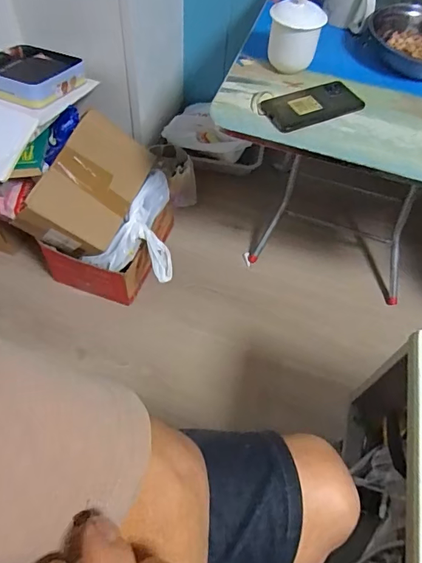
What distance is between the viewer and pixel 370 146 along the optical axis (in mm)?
621

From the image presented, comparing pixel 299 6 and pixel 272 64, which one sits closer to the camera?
pixel 299 6

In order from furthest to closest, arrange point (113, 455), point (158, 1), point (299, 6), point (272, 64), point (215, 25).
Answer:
1. point (215, 25)
2. point (158, 1)
3. point (272, 64)
4. point (299, 6)
5. point (113, 455)

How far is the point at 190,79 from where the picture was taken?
1.153 meters

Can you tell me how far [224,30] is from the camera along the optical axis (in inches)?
39.83

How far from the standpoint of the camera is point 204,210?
44.89 inches

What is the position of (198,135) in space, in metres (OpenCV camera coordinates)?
(-0.033, -0.398, 1.076)

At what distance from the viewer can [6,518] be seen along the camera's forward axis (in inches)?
7.46

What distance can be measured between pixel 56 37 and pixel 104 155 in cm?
31.0

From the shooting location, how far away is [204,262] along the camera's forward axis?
3.559 feet

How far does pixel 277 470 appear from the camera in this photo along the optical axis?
49.2 cm

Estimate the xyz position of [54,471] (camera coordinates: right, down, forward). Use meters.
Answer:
(-0.066, 0.075, 0.197)

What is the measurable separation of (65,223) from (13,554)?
2.259ft

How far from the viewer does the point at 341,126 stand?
2.078 feet

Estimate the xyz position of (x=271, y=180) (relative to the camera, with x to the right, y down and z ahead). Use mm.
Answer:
(164, -295, 1149)

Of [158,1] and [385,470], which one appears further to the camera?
[158,1]

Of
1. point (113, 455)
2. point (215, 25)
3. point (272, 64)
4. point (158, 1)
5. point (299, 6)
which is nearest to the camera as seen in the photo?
point (113, 455)

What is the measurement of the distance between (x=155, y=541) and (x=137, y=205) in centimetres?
74.2

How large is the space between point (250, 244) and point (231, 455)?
0.667 m

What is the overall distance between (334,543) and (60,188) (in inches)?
27.27

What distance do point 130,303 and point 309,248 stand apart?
45.7 cm

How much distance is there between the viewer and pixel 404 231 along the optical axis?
3.328 ft

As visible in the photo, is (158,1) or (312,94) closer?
(312,94)
